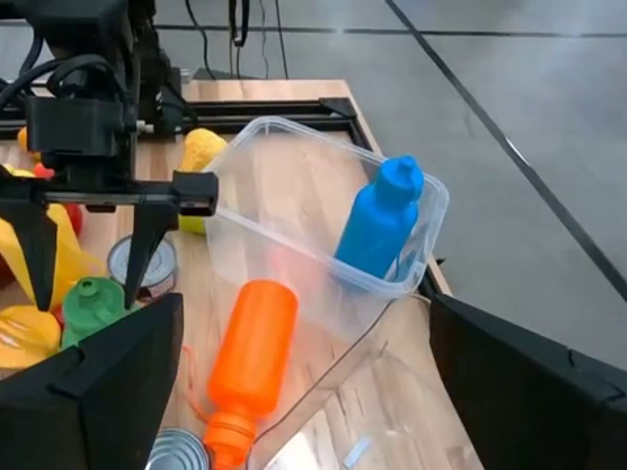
### Looking at the image, is the green bottle near (92,306) situated on the gripper's left or right?
Easy: left.

### Looking at the image, is the blue bottle near (384,210) situated on the gripper's left or right?
Easy: right.

### Looking at the image, is the orange bottle near (247,374) situated on the gripper's left or right?
Easy: left.

### Figure out if the end effector must move up or down in its own image frame to point at the orange bottle near (247,374).
I'd say down.

